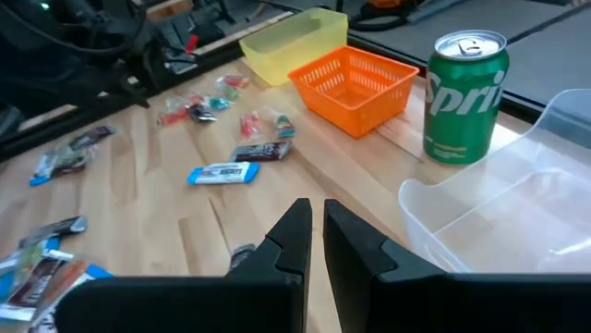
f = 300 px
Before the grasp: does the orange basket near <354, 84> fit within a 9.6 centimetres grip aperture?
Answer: Nope
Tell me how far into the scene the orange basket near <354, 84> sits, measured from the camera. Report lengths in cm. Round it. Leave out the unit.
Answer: 46
